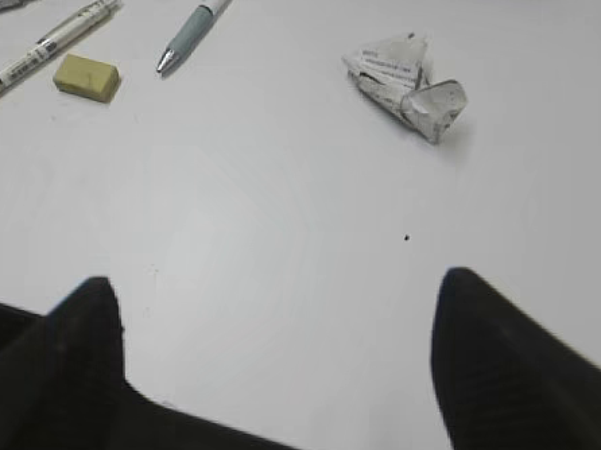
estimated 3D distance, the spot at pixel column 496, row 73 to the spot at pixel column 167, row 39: 206 millimetres
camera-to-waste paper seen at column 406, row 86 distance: 379 millimetres
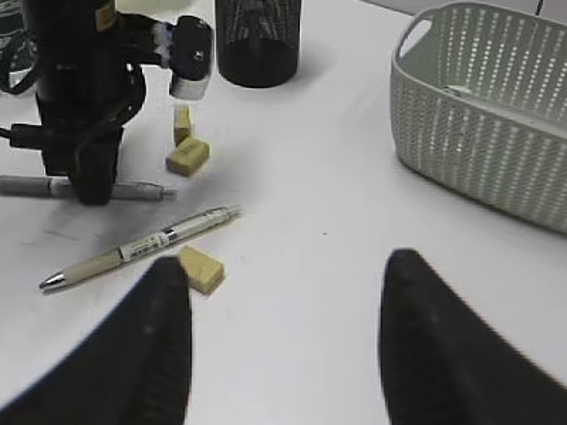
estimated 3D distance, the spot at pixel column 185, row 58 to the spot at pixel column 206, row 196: 123 millimetres
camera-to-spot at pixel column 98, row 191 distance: 505 millimetres
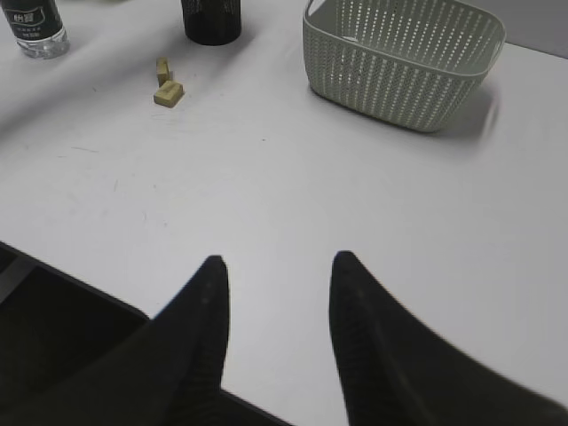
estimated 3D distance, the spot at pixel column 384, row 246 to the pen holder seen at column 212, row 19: 367 millimetres
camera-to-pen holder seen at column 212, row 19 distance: 561 millimetres
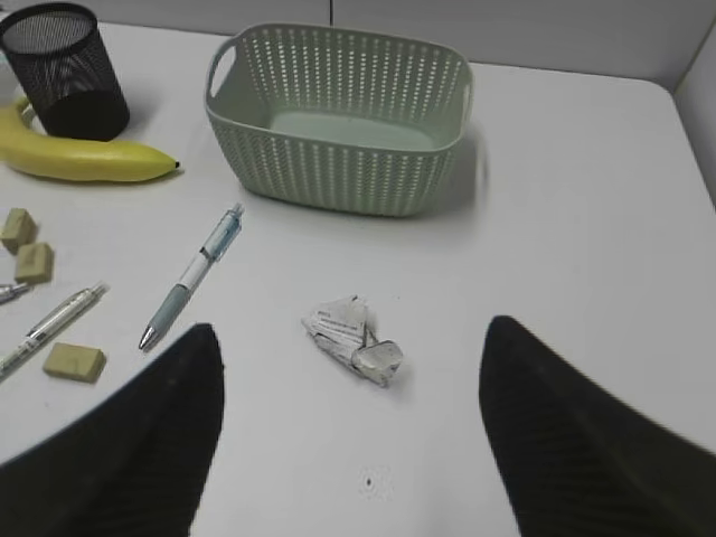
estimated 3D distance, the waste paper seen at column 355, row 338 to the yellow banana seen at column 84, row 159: 279 millimetres
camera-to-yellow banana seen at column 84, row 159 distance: 465 millimetres
